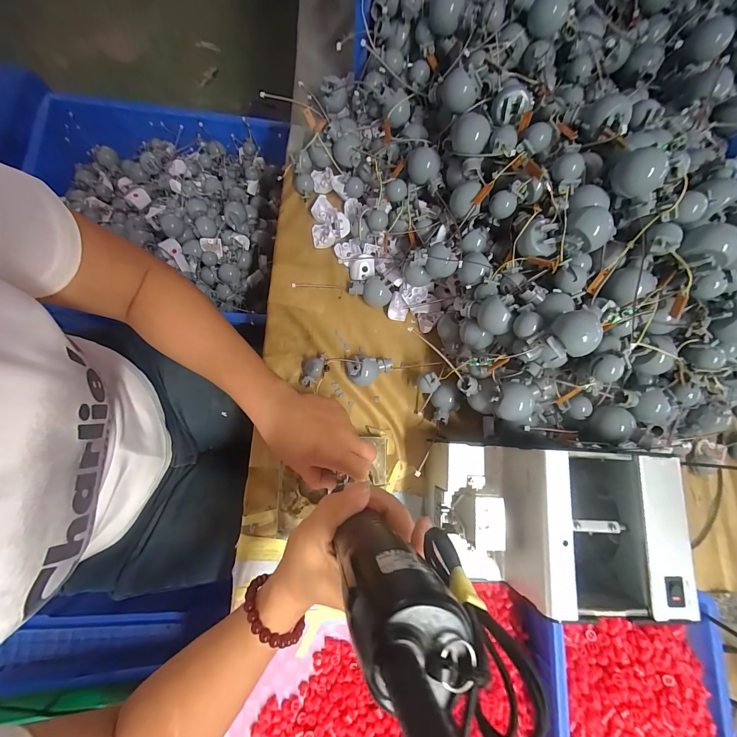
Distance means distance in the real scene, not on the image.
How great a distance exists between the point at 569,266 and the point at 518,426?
0.510ft

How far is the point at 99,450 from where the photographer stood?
250 mm

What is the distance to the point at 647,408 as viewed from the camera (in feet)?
1.020

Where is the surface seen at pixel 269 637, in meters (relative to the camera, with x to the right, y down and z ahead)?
(-0.068, 0.185, 0.223)

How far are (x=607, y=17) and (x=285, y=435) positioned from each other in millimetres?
656

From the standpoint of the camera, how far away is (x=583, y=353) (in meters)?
0.261

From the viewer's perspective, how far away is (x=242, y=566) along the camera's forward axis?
1.140ft

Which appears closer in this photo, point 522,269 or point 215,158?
point 522,269

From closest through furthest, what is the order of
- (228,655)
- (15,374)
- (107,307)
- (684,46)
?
(15,374), (228,655), (107,307), (684,46)

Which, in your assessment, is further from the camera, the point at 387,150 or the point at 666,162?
the point at 387,150

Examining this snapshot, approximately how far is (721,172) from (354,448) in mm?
411

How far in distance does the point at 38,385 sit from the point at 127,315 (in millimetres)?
132

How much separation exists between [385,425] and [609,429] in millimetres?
225

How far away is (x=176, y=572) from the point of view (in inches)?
16.33

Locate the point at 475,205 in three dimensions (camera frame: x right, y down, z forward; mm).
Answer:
(109, -165, 329)

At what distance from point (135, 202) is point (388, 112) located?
1.668ft

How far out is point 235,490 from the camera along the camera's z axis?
450 millimetres

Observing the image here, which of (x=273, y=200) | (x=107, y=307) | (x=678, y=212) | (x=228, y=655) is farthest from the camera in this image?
(x=273, y=200)

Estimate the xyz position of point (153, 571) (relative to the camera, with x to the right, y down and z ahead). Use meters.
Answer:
(-0.270, 0.256, 0.408)

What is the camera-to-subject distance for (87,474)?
0.236 metres

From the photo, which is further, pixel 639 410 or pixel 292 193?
pixel 292 193

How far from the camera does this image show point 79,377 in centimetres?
23.7

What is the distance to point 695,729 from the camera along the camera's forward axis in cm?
31.0
